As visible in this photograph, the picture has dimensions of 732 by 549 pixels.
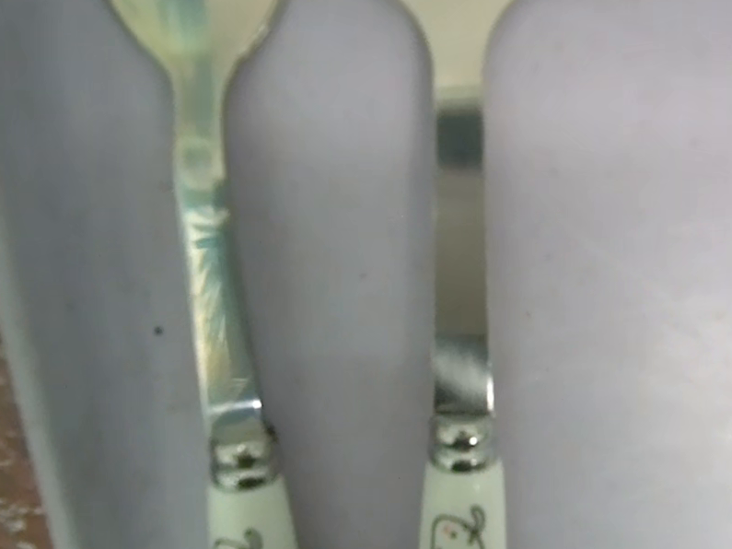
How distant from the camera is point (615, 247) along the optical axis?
7.3 centimetres

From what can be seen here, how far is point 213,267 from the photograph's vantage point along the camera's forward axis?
3.07 inches

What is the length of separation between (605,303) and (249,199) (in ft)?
0.149

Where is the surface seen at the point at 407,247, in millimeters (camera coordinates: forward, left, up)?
(77, -6, 3)

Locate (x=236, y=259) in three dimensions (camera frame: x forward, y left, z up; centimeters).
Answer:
(7.9, 1.5, 0.1)

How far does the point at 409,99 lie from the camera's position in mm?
73

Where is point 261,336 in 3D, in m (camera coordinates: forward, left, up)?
(0.083, 0.013, -0.008)

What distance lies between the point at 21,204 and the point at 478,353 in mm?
54

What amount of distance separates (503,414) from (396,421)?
0.048 ft

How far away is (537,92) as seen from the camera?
0.070 m

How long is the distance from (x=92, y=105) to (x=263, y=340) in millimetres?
32

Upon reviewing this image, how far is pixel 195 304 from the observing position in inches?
3.11

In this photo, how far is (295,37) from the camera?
73 mm

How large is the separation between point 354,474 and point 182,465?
0.025 meters

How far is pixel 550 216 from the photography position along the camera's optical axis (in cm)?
7.3

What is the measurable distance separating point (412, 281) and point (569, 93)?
27 mm

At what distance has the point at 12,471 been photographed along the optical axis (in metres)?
0.100

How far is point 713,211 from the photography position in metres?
0.070
